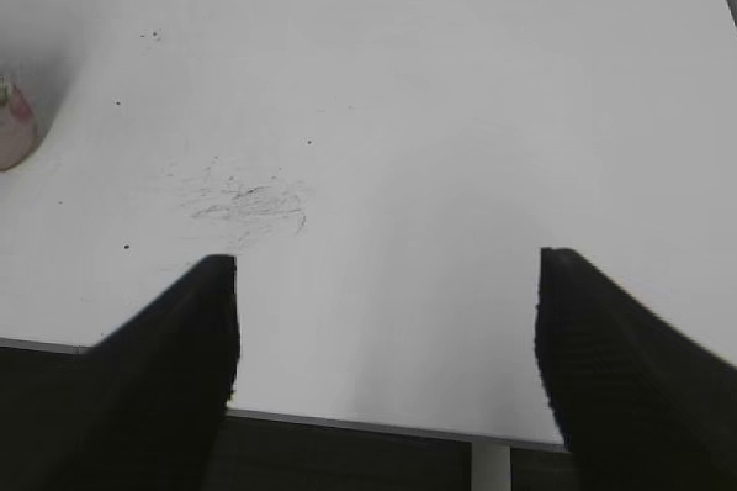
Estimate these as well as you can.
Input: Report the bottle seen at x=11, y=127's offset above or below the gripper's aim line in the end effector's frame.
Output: Down 6.6 centimeters
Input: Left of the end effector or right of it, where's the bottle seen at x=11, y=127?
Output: Left
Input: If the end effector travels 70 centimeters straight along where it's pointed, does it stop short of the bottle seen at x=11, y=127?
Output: Nope
